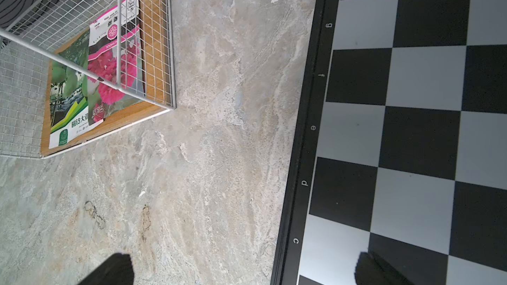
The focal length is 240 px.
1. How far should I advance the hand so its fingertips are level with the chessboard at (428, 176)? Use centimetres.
5.9 centimetres
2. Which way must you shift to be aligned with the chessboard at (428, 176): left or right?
right
